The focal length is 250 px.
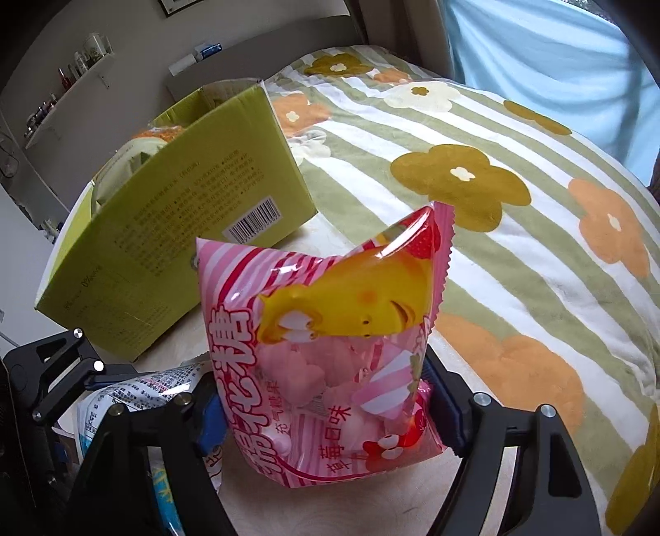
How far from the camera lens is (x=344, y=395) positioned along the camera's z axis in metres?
0.07

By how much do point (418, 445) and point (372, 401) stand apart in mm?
31

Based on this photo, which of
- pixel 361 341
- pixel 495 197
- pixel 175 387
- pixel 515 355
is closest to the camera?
pixel 361 341

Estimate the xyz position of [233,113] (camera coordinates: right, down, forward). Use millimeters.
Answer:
(-56, -97, 114)

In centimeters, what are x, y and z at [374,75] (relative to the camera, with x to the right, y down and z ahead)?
(18.6, -87.3, 79.7)

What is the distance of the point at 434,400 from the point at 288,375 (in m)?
0.05

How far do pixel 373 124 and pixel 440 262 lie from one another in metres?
0.70

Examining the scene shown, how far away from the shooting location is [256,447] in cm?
7.3

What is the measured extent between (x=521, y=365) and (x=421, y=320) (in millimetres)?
250

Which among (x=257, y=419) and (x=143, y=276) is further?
(x=143, y=276)

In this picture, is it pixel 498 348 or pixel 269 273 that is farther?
pixel 498 348

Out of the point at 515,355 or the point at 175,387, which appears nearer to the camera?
the point at 175,387

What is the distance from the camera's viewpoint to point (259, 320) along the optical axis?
7.0cm

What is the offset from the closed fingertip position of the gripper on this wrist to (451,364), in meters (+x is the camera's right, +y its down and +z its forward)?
(0.081, 0.020, 0.023)

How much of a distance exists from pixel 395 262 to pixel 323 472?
78mm

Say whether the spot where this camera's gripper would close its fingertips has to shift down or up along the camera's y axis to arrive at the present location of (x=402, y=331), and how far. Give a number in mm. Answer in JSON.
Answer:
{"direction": "up", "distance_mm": 22}

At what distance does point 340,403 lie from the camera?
0.07 meters

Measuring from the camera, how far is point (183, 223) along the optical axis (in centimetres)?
13.9

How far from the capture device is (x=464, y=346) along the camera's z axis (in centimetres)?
25.3

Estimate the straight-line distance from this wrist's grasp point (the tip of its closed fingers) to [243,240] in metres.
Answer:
0.10

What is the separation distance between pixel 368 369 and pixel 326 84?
1073 millimetres

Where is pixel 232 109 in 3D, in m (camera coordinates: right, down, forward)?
(-0.056, -0.099, 0.112)

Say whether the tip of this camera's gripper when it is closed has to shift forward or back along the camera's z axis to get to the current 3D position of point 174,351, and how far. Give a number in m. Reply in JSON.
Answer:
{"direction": "forward", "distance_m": 0.048}

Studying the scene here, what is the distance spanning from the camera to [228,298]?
0.07m

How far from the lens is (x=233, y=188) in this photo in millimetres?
146

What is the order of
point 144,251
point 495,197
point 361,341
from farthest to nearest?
point 495,197
point 144,251
point 361,341

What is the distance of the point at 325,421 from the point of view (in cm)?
7.1
